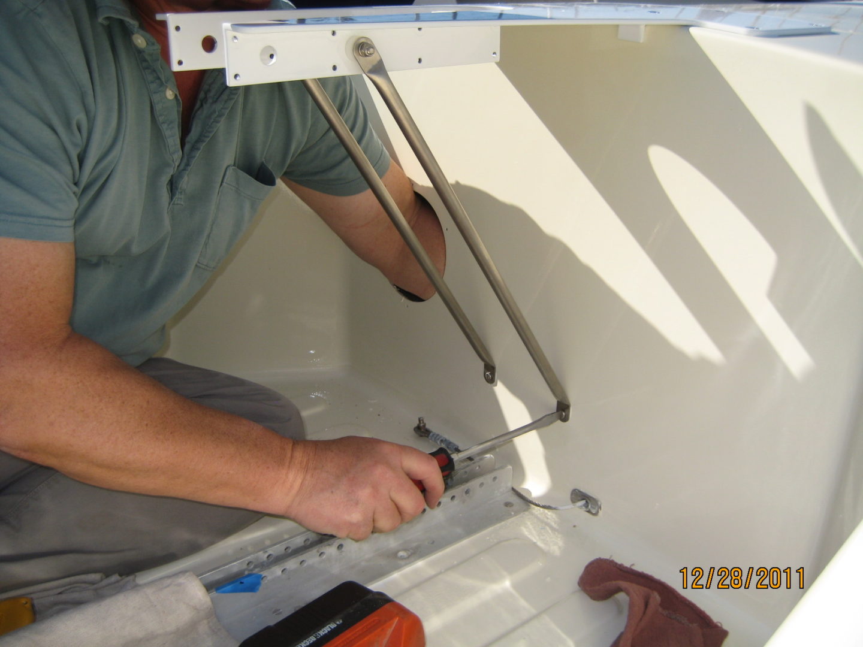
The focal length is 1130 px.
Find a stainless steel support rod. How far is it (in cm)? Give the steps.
Location: (457, 213)
Opposite edges: (359, 39), (569, 413)
Apparent span = √((569 - 359)² + (413 - 39)²) = 429 px
True span ≈ 41.1 cm
Depth = focal length · true span / apparent span = 1130 · 41.1 / 429 = 108.3 cm
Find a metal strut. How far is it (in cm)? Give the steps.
Location: (458, 219)
Opposite edges: (355, 43), (551, 419)
Apparent span = √((551 - 355)² + (419 - 43)²) = 424 px
True span ≈ 41.7 cm
Depth = focal length · true span / apparent span = 1130 · 41.7 / 424 = 111.1 cm
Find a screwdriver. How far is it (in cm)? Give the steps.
Location: (486, 445)
Opposite edges: (413, 481), (562, 413)
Apparent span = √((562 - 413)² + (481 - 413)²) = 164 px
True span ≈ 18.7 cm
Depth = focal length · true span / apparent span = 1130 · 18.7 / 164 = 128.8 cm
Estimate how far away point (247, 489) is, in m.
1.08
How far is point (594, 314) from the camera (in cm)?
122.7
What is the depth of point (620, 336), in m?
1.20
